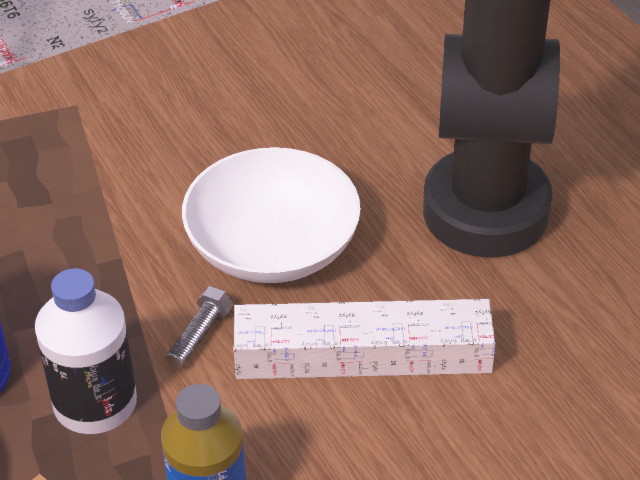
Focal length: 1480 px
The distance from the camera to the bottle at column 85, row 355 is 1.06 m.
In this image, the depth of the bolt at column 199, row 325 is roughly 1.18 m.
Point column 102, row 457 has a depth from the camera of 1.11 m.
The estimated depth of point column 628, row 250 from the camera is 1.25 m.
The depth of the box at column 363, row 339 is 1.14 m.
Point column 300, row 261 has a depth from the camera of 1.24 m.
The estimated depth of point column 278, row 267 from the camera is 1.24 m.
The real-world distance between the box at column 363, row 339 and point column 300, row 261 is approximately 0.13 m.
